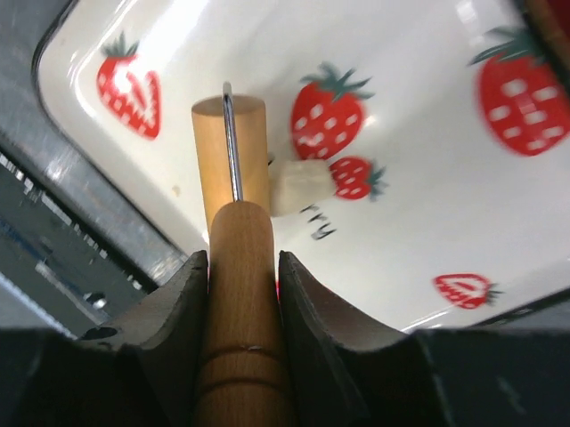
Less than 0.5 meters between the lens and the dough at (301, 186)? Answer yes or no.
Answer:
Yes
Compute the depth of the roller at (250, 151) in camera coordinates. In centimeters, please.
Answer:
It's roughly 20 centimeters from the lens.
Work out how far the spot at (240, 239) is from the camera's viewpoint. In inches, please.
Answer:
6 inches, roughly.
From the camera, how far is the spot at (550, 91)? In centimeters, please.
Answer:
Approximately 23 centimeters.
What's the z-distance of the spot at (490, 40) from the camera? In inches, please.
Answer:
It's 9 inches away.
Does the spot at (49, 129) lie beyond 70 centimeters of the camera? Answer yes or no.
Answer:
No
